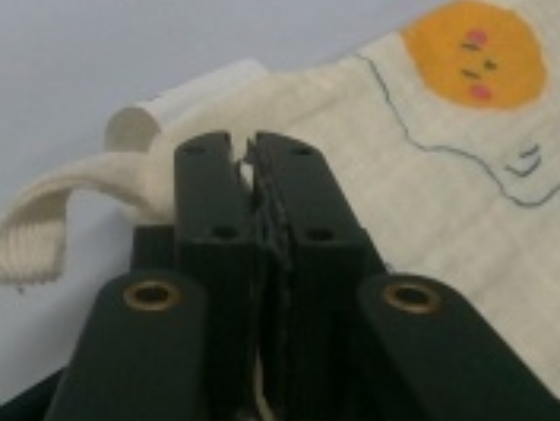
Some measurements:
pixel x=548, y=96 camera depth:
165 mm
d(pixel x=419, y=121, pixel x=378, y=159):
15 mm
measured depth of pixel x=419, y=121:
152 mm
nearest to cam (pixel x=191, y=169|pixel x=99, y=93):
pixel x=191, y=169
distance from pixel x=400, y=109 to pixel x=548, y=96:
38 mm
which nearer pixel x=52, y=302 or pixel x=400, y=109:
pixel x=52, y=302
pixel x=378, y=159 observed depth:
144 mm
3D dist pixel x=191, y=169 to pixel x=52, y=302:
38 mm
